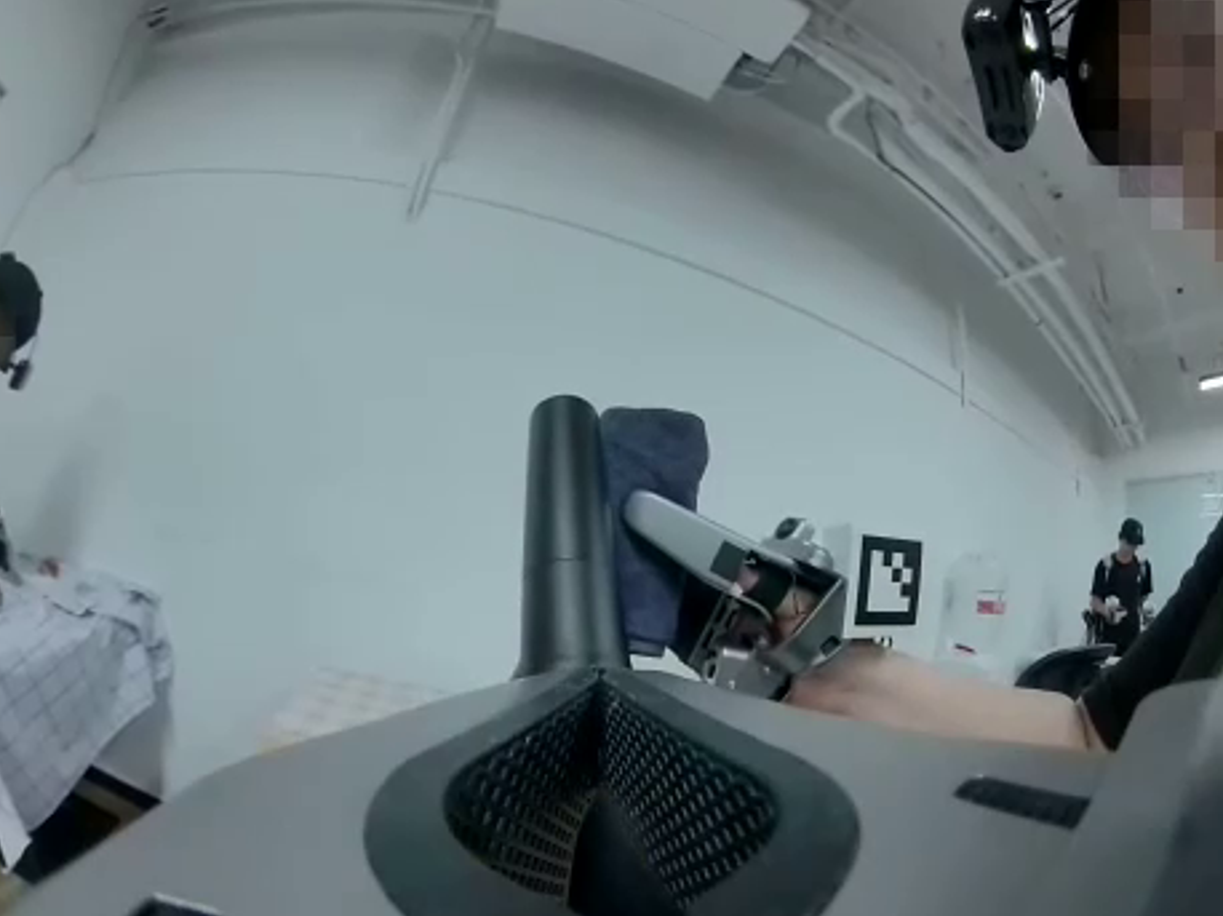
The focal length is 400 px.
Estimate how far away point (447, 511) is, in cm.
100.7
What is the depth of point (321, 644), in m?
0.882
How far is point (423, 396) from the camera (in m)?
1.026
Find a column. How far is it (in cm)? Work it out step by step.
Position in the image: (567, 535)
Opposite edges: (524, 536), (610, 536)
Size in the image = 610 - 524 = 86 px
Physical size ~ 3.7 cm
Distance from the camera = focal length * physical size / size in the image = 400 * 3.7 / 86 = 17.2 cm
